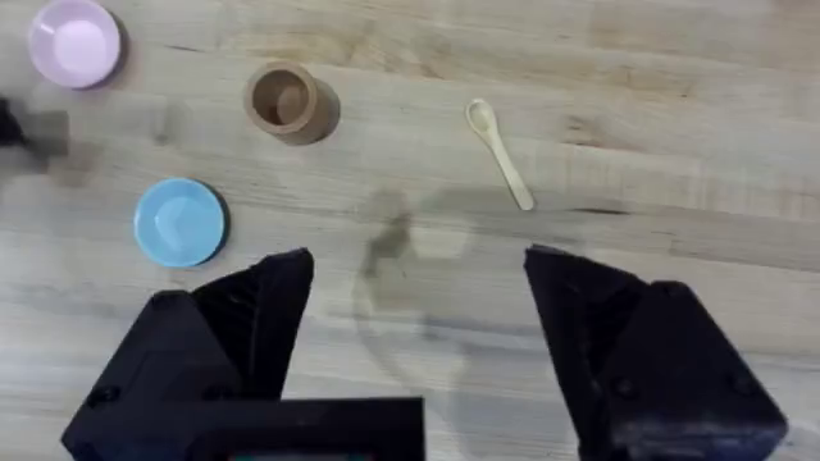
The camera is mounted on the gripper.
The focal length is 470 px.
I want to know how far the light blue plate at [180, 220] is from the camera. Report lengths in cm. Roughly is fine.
42 cm

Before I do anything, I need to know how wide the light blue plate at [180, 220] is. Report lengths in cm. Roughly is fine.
8 cm

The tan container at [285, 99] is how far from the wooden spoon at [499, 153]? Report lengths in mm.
195 mm

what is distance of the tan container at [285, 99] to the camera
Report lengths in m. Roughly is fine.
0.41 m

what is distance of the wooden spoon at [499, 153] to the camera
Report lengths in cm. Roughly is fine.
42 cm

